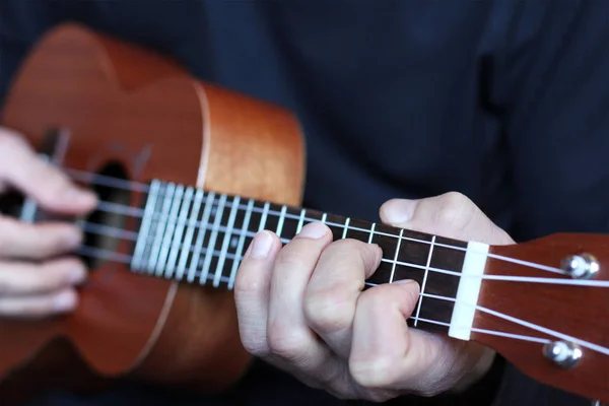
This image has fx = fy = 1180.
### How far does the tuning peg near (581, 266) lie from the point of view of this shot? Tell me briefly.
44.1 cm from the camera.

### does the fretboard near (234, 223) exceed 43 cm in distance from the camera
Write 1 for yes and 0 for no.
1

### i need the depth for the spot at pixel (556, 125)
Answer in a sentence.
The spot at pixel (556, 125) sits about 59.1 cm away.

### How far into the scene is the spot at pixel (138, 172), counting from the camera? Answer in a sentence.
It's roughly 65.8 cm from the lens.

